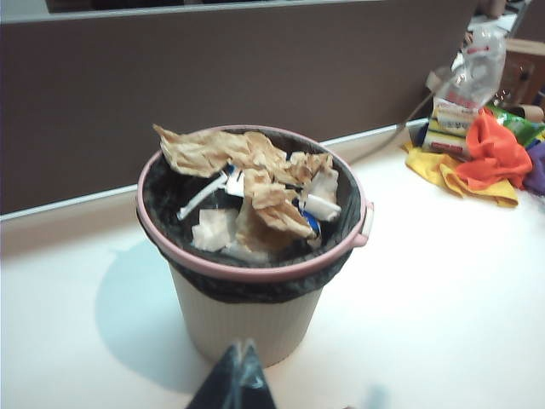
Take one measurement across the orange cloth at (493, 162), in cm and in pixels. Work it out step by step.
True size ≈ 14.8 cm
Edges: (482, 189), (508, 129)
Apparent size = √((508 − 482)² + (189 − 129)²) = 65 px
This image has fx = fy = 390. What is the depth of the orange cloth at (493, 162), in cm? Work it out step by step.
Distance from the camera = focal length × true size ÷ apparent size = 390 × 14.8 ÷ 65 = 88.8 cm
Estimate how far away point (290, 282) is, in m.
0.355
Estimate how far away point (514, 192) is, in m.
0.864
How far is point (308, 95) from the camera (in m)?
0.821
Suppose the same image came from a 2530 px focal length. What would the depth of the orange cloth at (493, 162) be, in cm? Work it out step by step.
Distance from the camera = focal length × true size ÷ apparent size = 2530 × 14.8 ÷ 65 = 576.1 cm
